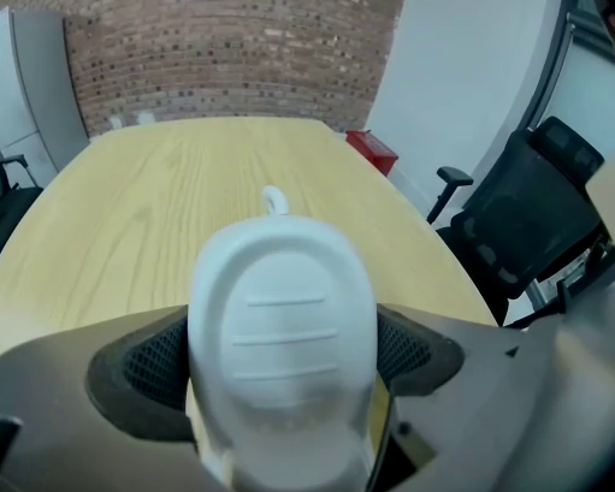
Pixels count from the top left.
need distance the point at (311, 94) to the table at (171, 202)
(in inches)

60.2 inches

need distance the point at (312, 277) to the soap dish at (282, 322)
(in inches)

0.9 inches

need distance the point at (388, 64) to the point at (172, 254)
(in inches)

76.3 inches

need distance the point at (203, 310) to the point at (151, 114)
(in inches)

66.3 inches

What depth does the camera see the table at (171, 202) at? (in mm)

171 millimetres

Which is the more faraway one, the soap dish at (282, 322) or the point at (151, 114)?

The point at (151, 114)

